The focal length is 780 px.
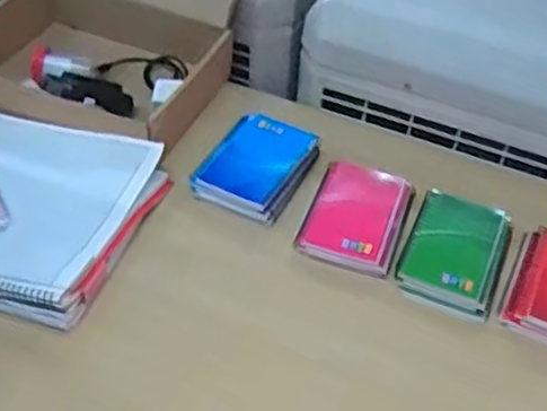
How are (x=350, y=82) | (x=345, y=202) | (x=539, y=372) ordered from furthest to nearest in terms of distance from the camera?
(x=350, y=82)
(x=345, y=202)
(x=539, y=372)

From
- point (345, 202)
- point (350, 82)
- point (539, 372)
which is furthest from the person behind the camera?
point (350, 82)

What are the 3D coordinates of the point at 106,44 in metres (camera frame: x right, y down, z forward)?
(-0.225, -0.217, 1.056)

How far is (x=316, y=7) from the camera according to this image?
3.136 feet

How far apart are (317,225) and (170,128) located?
0.209 metres

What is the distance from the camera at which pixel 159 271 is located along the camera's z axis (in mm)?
766

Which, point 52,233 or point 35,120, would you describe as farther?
point 35,120

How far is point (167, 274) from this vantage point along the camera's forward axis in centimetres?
76.4

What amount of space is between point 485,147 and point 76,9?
1.862ft

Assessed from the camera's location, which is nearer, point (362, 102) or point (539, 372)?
point (539, 372)

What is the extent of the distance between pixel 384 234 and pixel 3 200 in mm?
393

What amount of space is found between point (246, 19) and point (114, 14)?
0.595ft

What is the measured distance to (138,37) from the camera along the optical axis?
1.056 meters

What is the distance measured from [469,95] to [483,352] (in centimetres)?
32.2

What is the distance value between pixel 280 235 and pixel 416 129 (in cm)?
27.0

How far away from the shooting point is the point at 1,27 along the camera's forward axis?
3.288 ft

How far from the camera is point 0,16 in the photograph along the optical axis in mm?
995

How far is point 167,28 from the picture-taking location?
105.1 centimetres

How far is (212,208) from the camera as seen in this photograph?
82.6 centimetres

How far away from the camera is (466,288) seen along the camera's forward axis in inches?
30.06

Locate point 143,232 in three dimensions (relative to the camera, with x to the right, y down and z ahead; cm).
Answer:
(-13.5, 2.8, 81.3)

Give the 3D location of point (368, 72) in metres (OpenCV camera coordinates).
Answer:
(0.115, -0.161, 0.939)
